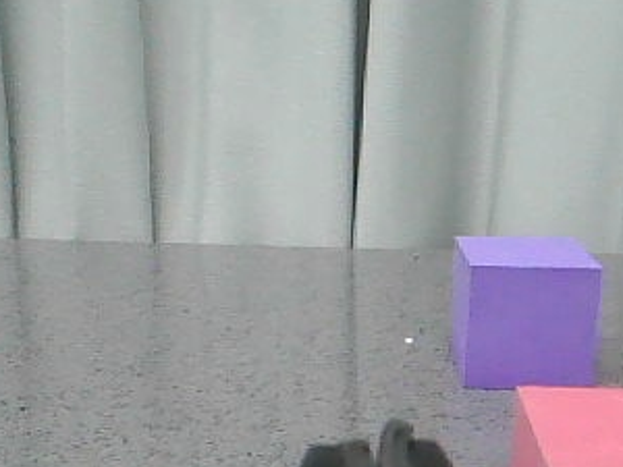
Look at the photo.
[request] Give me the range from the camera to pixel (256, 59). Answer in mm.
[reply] about 714 millimeters
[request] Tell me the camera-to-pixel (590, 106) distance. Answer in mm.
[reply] about 700 millimeters
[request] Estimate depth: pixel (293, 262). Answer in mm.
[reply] about 706 millimeters
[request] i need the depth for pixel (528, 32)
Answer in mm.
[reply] about 695 millimeters
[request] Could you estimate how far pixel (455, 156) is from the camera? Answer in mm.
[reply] about 735 millimeters
